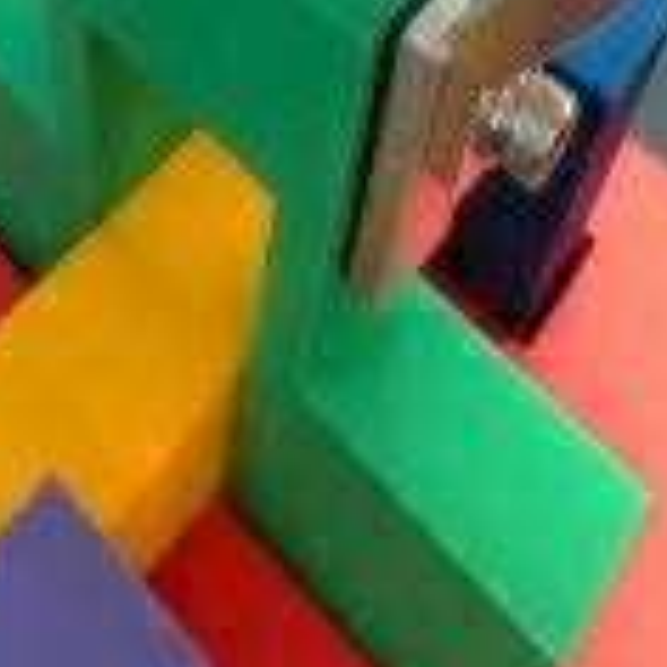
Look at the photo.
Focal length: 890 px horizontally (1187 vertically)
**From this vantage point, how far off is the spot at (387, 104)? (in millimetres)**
~114 millimetres

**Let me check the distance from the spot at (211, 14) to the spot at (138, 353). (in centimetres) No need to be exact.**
~6 centimetres

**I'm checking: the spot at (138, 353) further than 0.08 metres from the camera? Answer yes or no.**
yes

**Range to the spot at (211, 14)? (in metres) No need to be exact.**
~0.12 metres

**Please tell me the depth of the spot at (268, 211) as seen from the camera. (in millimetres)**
~179 millimetres

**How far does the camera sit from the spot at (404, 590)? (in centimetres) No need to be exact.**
~15 centimetres

